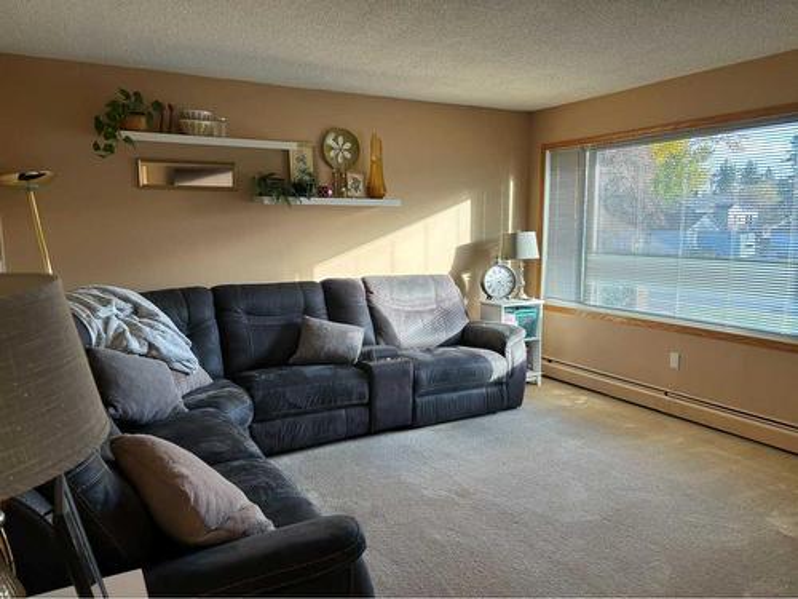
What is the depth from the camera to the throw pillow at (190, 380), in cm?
334.8
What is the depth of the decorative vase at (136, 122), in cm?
377.3
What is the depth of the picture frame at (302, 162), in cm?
442.6
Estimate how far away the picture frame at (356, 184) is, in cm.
464.8
